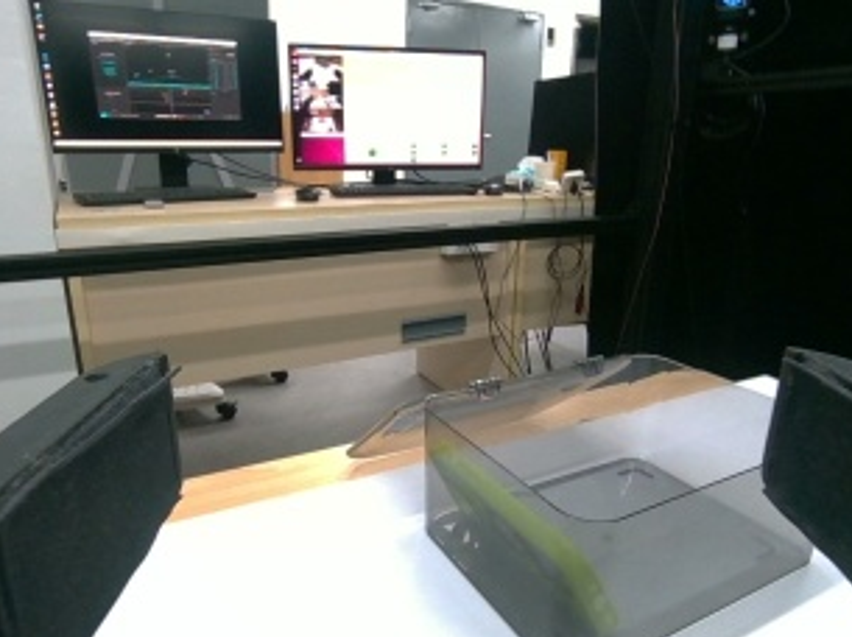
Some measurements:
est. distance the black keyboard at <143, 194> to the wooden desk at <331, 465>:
1265 millimetres.
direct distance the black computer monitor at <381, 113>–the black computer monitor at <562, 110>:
730 millimetres.
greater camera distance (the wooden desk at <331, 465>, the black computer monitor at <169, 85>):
The black computer monitor.
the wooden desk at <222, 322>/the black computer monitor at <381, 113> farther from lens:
The black computer monitor.
